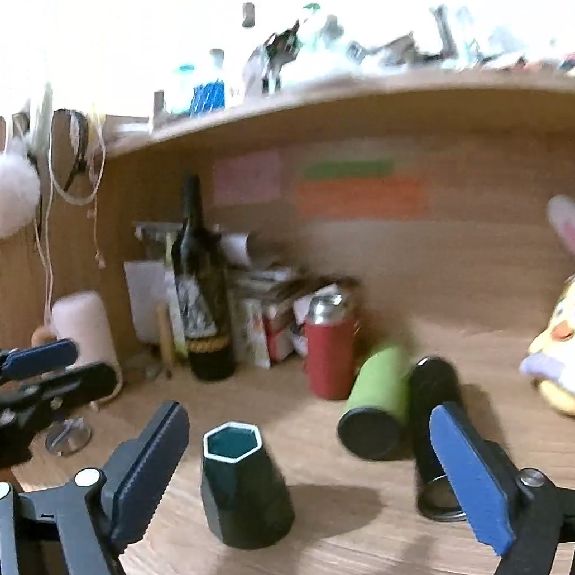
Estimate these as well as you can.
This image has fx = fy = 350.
If you set aside whichever of the black bottle at (x=197, y=262) and the black cup at (x=247, y=503) is farther from the camera, is the black bottle at (x=197, y=262) what remains? no
Which way should the wrist shift in the image, right or left, to go from hovering above the green cup at (x=371, y=428) to hovering above the black cup at (x=247, y=503)? left
Drawing a vertical divider line midway between the black bottle at (x=197, y=262) and the green cup at (x=371, y=428), which side of it is the green cup at (x=371, y=428) on, left or right? right
If the black bottle at (x=197, y=262) were perfectly sharp in this shot, would any blur on the black cup at (x=247, y=503) come from it being in front of the focus or behind the focus? in front of the focus
